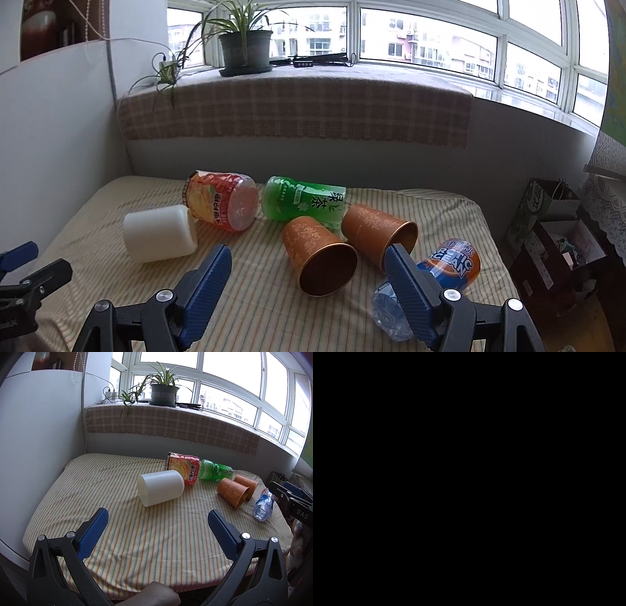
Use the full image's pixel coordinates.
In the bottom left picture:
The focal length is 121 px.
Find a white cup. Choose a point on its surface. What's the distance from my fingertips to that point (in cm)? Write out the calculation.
Where the fingertips would meet: at (156, 507), depth ≈ 13.1 cm
White cup: at (160, 487), depth ≈ 24.9 cm
Forward = object depth - fingertip depth = 24.9 - 13.1 = 11.8 cm
Right of the fingertips ≈ 0.8 cm
Down from the fingertips ≈ -1.1 cm
Distance = √(forward² + right² + down²) = √(11.8² + 0.8² + (-1.1)²) = 11.9 cm
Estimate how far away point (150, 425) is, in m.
0.49
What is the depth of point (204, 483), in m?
0.37
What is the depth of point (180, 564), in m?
0.17
